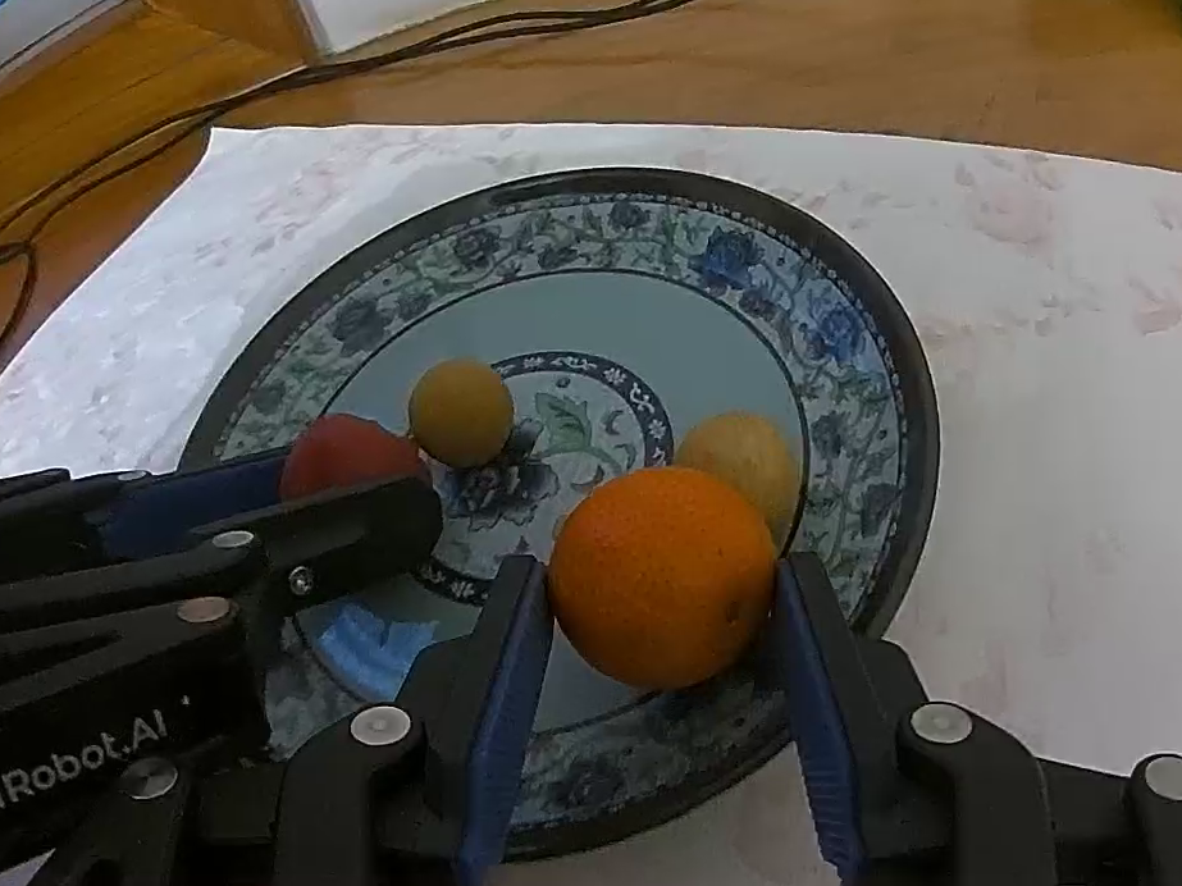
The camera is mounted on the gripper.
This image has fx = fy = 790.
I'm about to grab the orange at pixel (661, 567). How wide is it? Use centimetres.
3.3 centimeters

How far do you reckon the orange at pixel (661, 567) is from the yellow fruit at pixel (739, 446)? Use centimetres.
3.7 centimeters

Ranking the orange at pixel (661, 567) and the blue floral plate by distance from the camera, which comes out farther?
the blue floral plate

